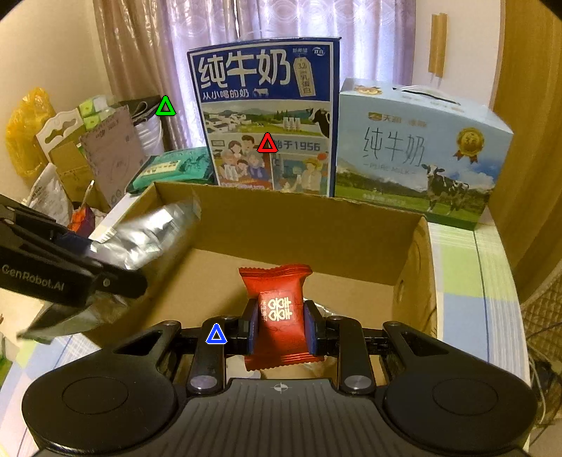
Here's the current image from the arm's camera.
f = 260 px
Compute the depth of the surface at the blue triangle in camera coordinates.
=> Approx. 3.3 inches
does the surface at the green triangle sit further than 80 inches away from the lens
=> No
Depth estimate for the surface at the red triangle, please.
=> Approx. 15.9 inches
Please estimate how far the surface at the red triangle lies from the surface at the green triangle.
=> Approx. 50.8 inches
